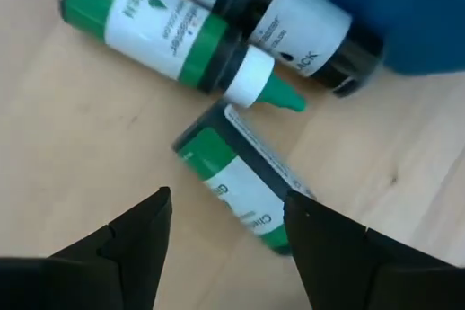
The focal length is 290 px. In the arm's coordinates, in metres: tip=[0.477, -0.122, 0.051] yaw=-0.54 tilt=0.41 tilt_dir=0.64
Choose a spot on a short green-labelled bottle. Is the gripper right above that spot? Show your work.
Short green-labelled bottle: at (241, 186)
Going straight down, the gripper lands at: (211, 193)
Gap right in the picture ≈ 0.012 m
Gap up in the picture ≈ 0.004 m
Picture right, in the arm's axes = (cos(yaw), sin(yaw)) = (cos(-0.54), sin(-0.54)) = (0.858, -0.514)
Picture up, in the arm's axes = (-sin(yaw), cos(yaw)) = (0.514, 0.858)
Move = gap right × picture right + gap up × picture up = 0.012 × (0.858, -0.514) + 0.004 × (0.514, 0.858) = (0.012, -0.003) m
Goal = tip + move = (0.477, -0.122) + (0.012, -0.003) = (0.489, -0.125) m
Length of the move = √(0.012² + (-0.003)²) = 0.012 m
Lined up (within 0.02 m)? 0.012 < 0.02, so yes
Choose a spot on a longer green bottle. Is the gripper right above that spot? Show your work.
Longer green bottle: at (171, 33)
Going straight down, the gripper lands at: (211, 193)
Gap right in the picture ≈ -0.020 m
Gap up in the picture ≈ 0.071 m
Picture right, in the arm's axes = (cos(yaw), sin(yaw)) = (cos(-0.54), sin(-0.54)) = (0.858, -0.514)
Picture up, in the arm's axes = (-sin(yaw), cos(yaw)) = (0.514, 0.858)
Move = gap right × picture right + gap up × picture up = -0.020 × (0.858, -0.514) + 0.071 × (0.514, 0.858) = (0.019, 0.071) m
Goal = tip + move = (0.477, -0.122) + (0.019, 0.071) = (0.496, -0.051) m
Length of the move = √(0.019² + 0.071²) = 0.073 m
Lined up (within 0.02 m)? 0.073 ≥ 0.02, so no
